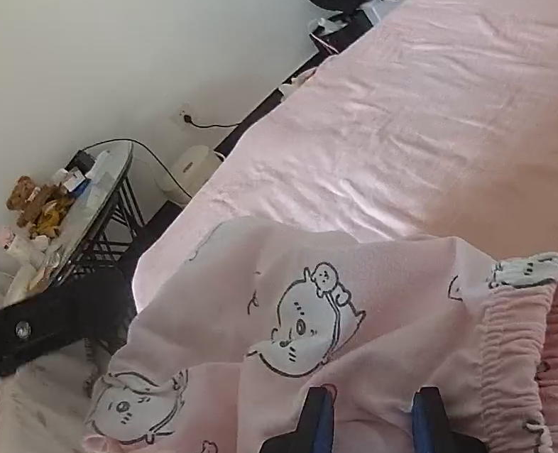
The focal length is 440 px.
which is nearer, the spot at (539, 381) or the side table at (94, 190)
spot at (539, 381)
How far back from the lens is the spot at (179, 158) in centimeters? A rough figure will do. Number only.
174
I'd like the distance from the camera to the spot at (301, 101). Report lengths in centimeters. A rough figure will do. Number only.
64
Okay, the spot at (81, 192) versus the spot at (456, 434): which one's closer to the camera?
spot at (456, 434)
Estimate the camera's range to the spot at (275, 68). Report lengths in centimeters. A rough figure will do. Number only.
177
Please report the distance between the lens and the spot at (153, 348). Report lengths in centimeters. A rough figure will do. Number only.
15
Distance between the spot at (456, 434) and the side table at (94, 190) please
Report lengths in centimeters. A rough figure will do. Number only.
138
